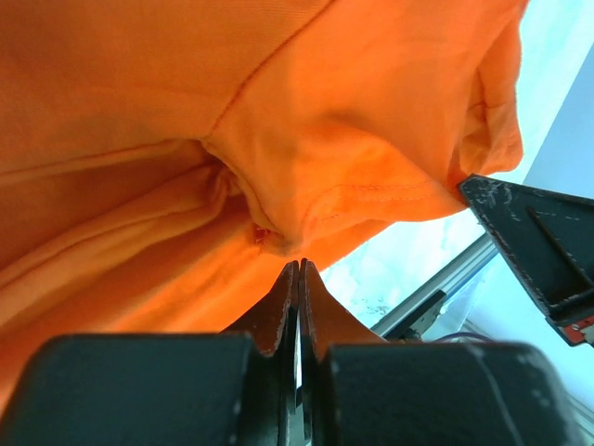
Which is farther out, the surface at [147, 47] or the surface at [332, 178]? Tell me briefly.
The surface at [332, 178], by depth.
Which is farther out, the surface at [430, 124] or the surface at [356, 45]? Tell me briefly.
The surface at [430, 124], by depth.
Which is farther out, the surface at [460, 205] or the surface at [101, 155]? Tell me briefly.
The surface at [460, 205], by depth.
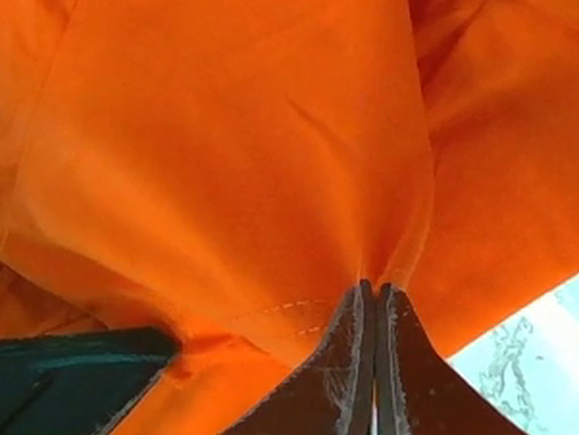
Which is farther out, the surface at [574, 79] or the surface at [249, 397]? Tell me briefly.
The surface at [249, 397], by depth.
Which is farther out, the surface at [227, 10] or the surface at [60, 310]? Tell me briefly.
The surface at [60, 310], by depth.
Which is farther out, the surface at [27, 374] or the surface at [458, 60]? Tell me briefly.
The surface at [27, 374], by depth.
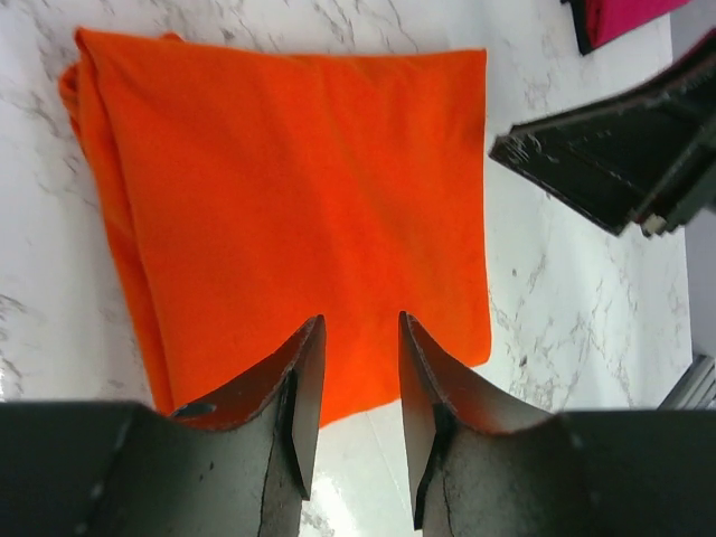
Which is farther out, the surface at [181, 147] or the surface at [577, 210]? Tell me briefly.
The surface at [577, 210], by depth.
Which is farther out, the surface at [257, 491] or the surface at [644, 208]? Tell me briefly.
The surface at [644, 208], by depth.
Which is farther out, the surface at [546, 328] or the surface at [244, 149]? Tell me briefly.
The surface at [546, 328], by depth.
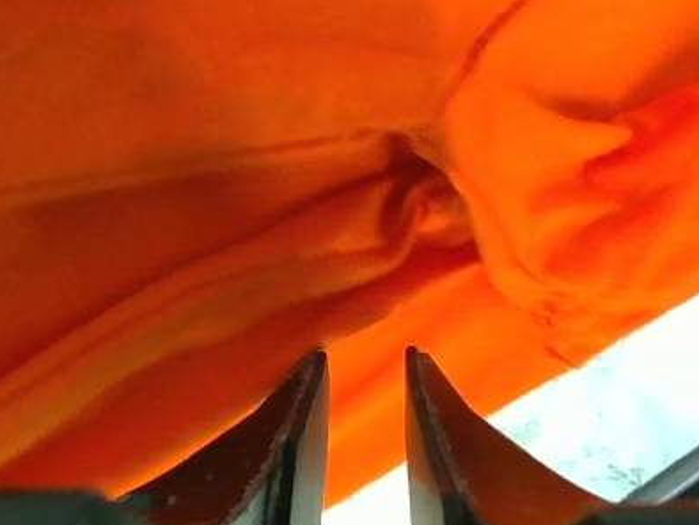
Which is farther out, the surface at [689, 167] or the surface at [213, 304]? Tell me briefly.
The surface at [689, 167], by depth.
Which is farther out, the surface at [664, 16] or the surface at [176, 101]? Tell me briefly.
The surface at [664, 16], by depth.
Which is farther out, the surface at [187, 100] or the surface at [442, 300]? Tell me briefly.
The surface at [442, 300], by depth.
